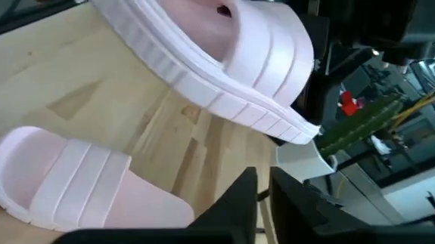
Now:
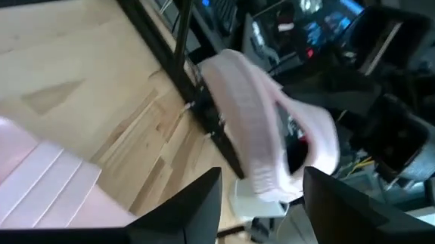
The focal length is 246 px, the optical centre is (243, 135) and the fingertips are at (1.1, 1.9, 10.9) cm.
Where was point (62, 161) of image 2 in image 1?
[91, 154]
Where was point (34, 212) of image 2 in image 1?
[77, 203]
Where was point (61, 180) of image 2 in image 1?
[94, 170]
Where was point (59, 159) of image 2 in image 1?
[89, 153]
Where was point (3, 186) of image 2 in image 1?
[45, 183]
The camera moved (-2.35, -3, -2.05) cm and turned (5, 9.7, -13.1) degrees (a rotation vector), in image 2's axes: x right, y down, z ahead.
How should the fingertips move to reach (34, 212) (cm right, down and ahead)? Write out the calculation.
Match in image 1: (77, 203)
Lens distortion: small
With the camera's turn undone = (77, 203) rotated by (-5, -9.7, 13.1) degrees = (-14, 187)
Disparity in x = -14 − 34 = -48 px
Pixels from centre = -14 − 243 = -257 px
Depth = (focal length × move right − pixels from centre × move ahead) / disparity = (246 × (-2.35) − (-257) × (-2.05)) / (-48) = (-578.1 − 526.85) / (-48) = -1104.95 / (-48) = 23.0 cm
Right of the camera ≈ -19.8 cm
Down from the camera ≈ 7.3 cm
Offset = (right, down, depth) − fingertips = (-19.8, 7.3, 23.0) − (1.1, 1.9, 10.9) = (-20.9, 5.4, 12.1) cm
Between the fingers? no
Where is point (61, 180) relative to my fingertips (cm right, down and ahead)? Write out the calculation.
Match in image 1: (94, 170)
Lens distortion: small
With the camera's turn undone = (94, 170) rotated by (-5, -9.7, 13.1) degrees = (20, 153)
Disparity in x = 20 − 61 = -41 px
Pixels from centre = 20 − 243 = -223 px
Depth = (focal length × move right − pixels from centre × move ahead) / disparity = (246 × (-2.35) − (-223) × (-2.05)) / (-41) = (-578.1 − 457.15) / (-41) = -1035.25 / (-41) = 25.2 cm
Right of the camera ≈ -18.9 cm
Down from the camera ≈ 4.7 cm
Offset = (right, down, depth) − fingertips = (-18.9, 4.7, 25.2) − (1.1, 1.9, 10.9) = (-20.0, 2.8, 14.3) cm
Between the fingers? no
